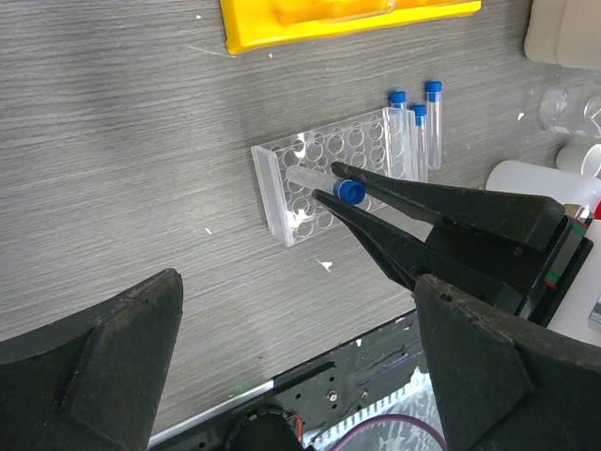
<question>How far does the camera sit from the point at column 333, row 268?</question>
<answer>388 mm</answer>
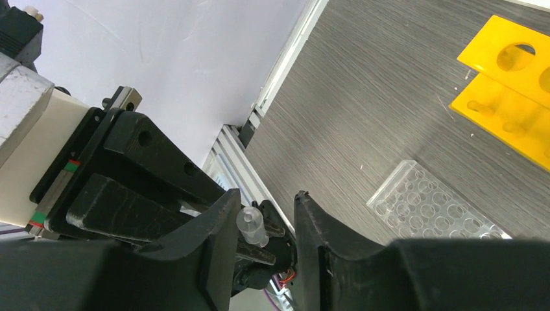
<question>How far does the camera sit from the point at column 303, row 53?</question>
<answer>481 mm</answer>
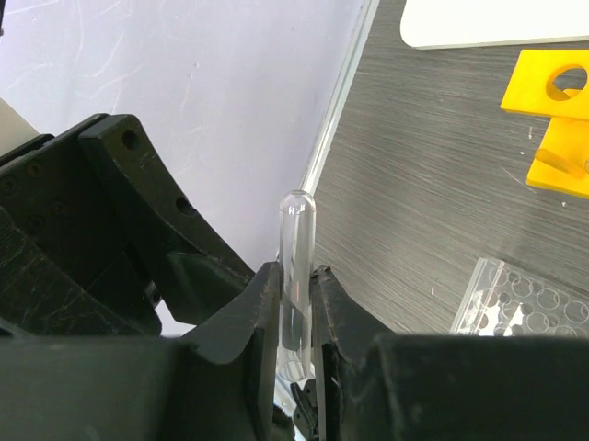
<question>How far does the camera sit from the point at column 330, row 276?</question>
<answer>129 mm</answer>
